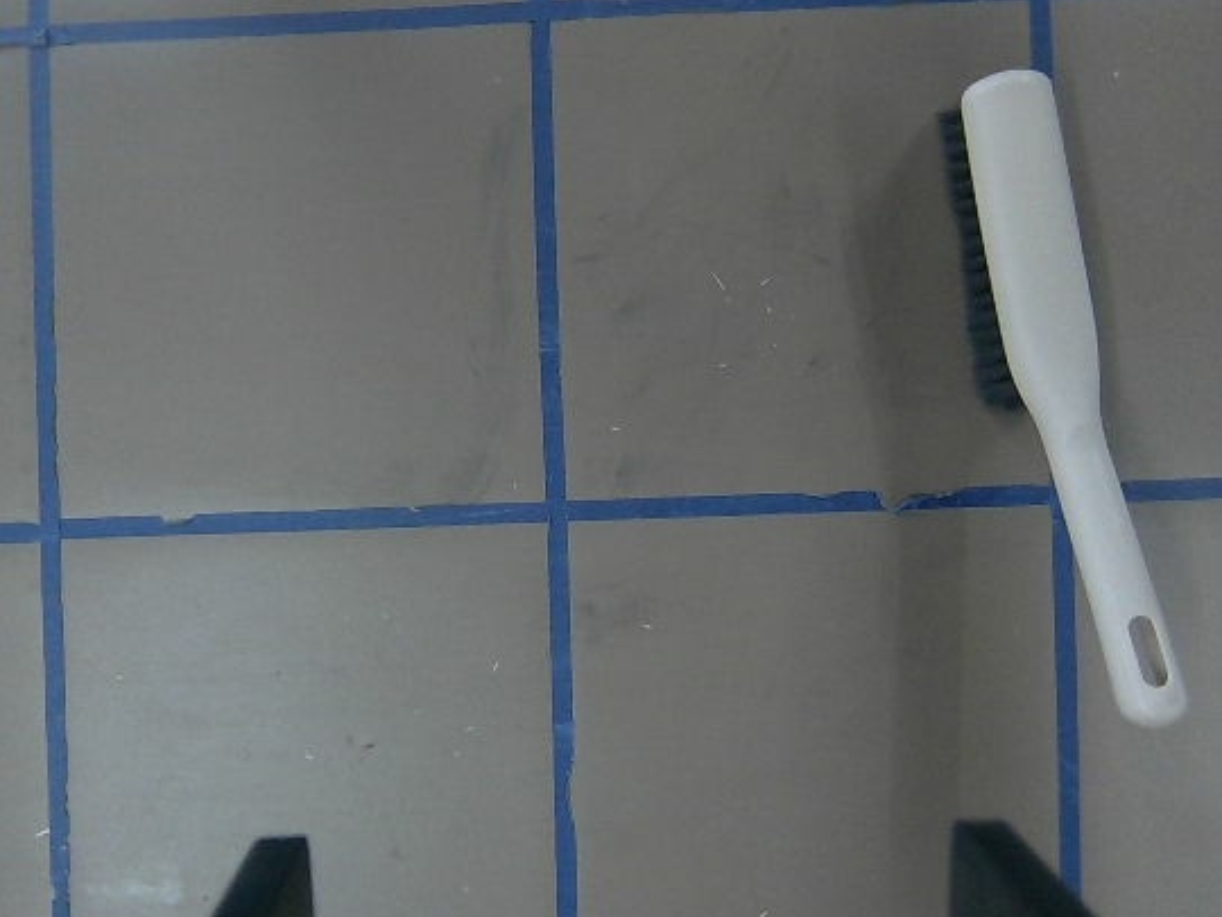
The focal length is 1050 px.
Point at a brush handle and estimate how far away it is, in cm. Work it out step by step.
Position in the image: (1137, 646)
Endpoints: (1072, 428), (1160, 726)
Size in pixels = √((1160 − 1072)² + (726 − 428)²) = 311 px
Physical size ≈ 12.1 cm
Distance = focal length × physical size ÷ size in pixels = 1050 × 12.1 ÷ 311 = 40.9 cm
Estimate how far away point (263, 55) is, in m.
0.500
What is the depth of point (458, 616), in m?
0.499
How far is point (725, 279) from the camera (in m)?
0.495
